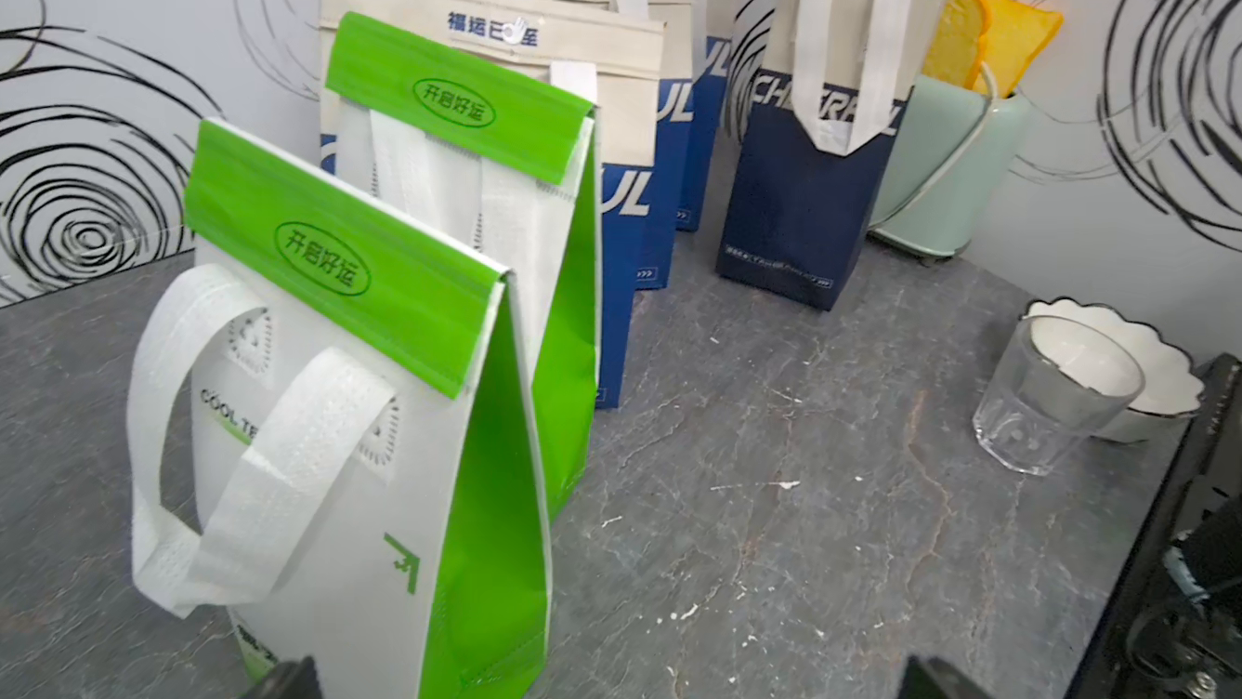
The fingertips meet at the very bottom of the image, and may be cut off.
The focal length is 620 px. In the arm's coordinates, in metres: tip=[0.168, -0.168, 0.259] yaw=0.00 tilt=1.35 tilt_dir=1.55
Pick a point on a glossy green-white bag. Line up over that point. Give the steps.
Glossy green-white bag: pixel (396, 542)
Spot straight below the gripper: below the picture
Offset right in the picture: about -0.054 m
Offset up in the picture: about 0.065 m
Picture right, in the arm's axes = (cos(yaw), sin(yaw)) = (cos(0.00), sin(0.00)) = (1.000, 0.000)
Picture up, in the arm's axes = (-sin(yaw), cos(yaw)) = (0.000, 1.000)
Move = offset right * picture right + offset up * picture up = -0.054 * (1.000, 0.000) + 0.065 * (0.000, 1.000) = (-0.054, 0.065) m
Target = tip + move = (0.168, -0.168) + (-0.054, 0.065) = (0.114, -0.103) m
Length of the move = sqrt((-0.054)^2 + 0.065^2) = 0.085 m
Lined up to begin with (within 0.02 m)? 0.085 >= 0.02, so no
